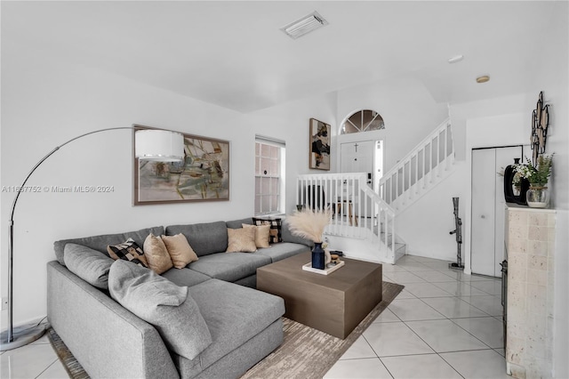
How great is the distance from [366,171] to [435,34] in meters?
4.52

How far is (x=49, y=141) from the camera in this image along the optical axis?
259 centimetres

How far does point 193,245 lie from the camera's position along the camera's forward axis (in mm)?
3385

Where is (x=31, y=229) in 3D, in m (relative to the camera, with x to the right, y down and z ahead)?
(-2.28, 0.36, 2.51)

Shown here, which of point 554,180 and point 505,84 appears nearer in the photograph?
point 554,180

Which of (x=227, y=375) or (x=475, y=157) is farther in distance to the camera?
(x=475, y=157)

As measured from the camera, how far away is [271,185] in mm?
5348

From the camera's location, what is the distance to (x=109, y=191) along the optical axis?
9.89 ft

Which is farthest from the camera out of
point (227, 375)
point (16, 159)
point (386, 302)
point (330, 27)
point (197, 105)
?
point (197, 105)

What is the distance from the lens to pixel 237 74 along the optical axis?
2926 millimetres

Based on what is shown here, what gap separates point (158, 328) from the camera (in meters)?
1.48

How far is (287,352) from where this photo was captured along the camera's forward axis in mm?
2104

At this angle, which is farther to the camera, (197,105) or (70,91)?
(197,105)

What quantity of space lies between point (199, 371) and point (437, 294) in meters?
2.87

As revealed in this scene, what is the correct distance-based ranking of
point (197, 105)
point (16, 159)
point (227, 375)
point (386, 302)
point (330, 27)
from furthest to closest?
point (197, 105) > point (386, 302) > point (16, 159) > point (330, 27) > point (227, 375)

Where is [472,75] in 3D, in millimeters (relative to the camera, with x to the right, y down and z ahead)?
(1923, -1169, 2850)

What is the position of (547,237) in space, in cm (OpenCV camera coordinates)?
(171, 31, 182)

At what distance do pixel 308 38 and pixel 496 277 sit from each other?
4.11 metres

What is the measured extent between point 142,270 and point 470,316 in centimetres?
299

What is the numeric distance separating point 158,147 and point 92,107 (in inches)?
43.1

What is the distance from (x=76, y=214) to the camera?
277cm

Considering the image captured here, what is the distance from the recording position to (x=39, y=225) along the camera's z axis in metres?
2.55

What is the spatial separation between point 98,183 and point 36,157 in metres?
0.55
